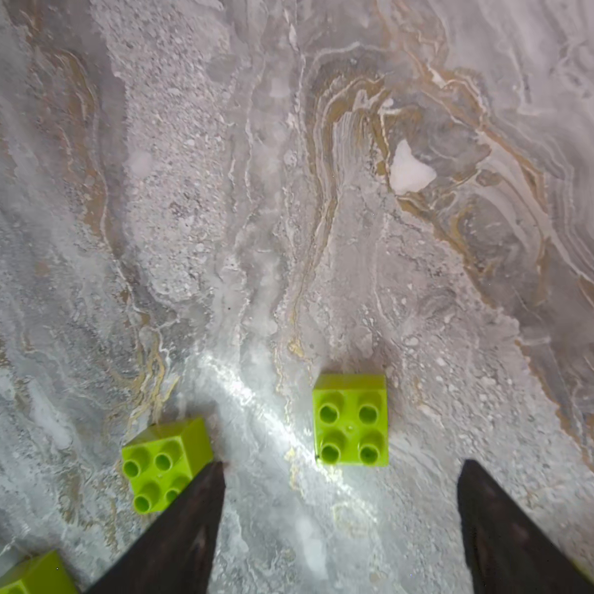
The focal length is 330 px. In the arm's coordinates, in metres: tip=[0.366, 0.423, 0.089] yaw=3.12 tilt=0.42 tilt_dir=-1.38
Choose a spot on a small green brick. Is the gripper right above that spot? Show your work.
Small green brick: at (40, 576)
Where the gripper would land: (347, 413)
Gap right in the image ≈ -0.166 m
Gap up in the image ≈ -0.099 m
Image right, in the arm's axes = (cos(yaw), sin(yaw)) = (cos(3.12), sin(3.12)) = (-1.000, 0.022)
Image up, in the arm's axes = (-sin(yaw), cos(yaw)) = (-0.022, -1.000)
Move = gap right * image right + gap up * image up = -0.166 * (-1.000, 0.022) + (-0.099) * (-0.022, -1.000) = (0.168, 0.095) m
Target = tip + move = (0.366, 0.423) + (0.168, 0.095) = (0.534, 0.518) m
Length of the move = sqrt(0.168^2 + 0.095^2) = 0.193 m
Lined up (within 0.02 m)? 0.193 >= 0.02, so no
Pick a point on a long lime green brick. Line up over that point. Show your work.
Long lime green brick: at (165, 456)
Where the gripper would land: (347, 413)
Gap right in the image ≈ -0.084 m
Gap up in the image ≈ -0.025 m
Image right, in the arm's axes = (cos(yaw), sin(yaw)) = (cos(3.12), sin(3.12)) = (-1.000, 0.022)
Image up, in the arm's axes = (-sin(yaw), cos(yaw)) = (-0.022, -1.000)
Move = gap right * image right + gap up * image up = -0.084 * (-1.000, 0.022) + (-0.025) * (-0.022, -1.000) = (0.085, 0.023) m
Target = tip + move = (0.366, 0.423) + (0.085, 0.023) = (0.451, 0.446) m
Length of the move = sqrt(0.085^2 + 0.023^2) = 0.088 m
Lined up already (within 0.02 m)? 0.088 >= 0.02, so no
